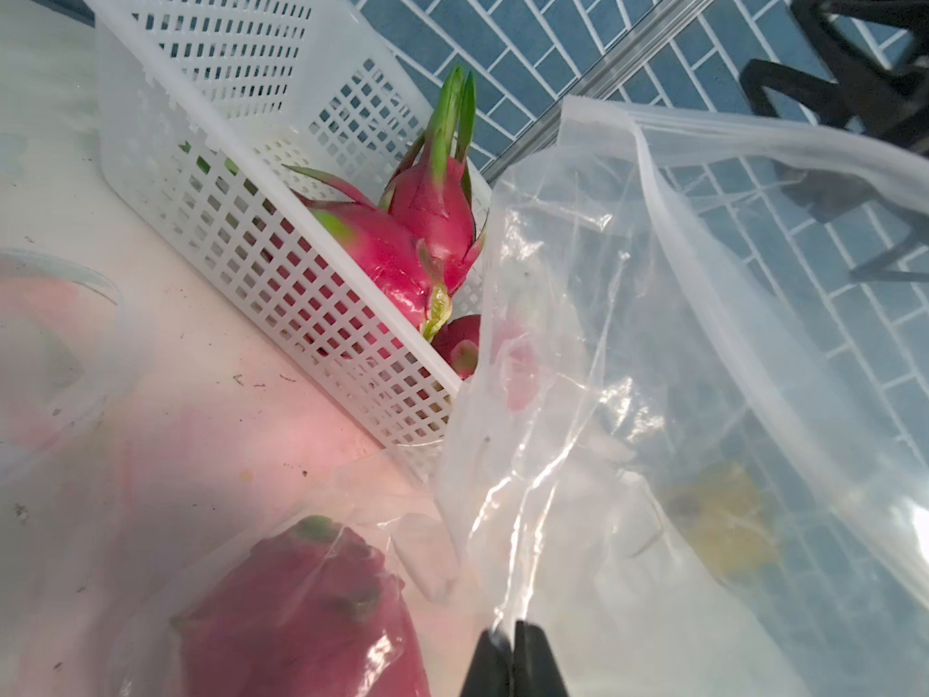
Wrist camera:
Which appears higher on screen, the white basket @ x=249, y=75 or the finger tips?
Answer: the white basket @ x=249, y=75
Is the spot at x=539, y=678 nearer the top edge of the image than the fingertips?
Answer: no
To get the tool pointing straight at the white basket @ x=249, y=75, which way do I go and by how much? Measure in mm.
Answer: 185 millimeters to the left / 121 millimeters up
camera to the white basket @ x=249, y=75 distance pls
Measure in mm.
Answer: 321 millimeters
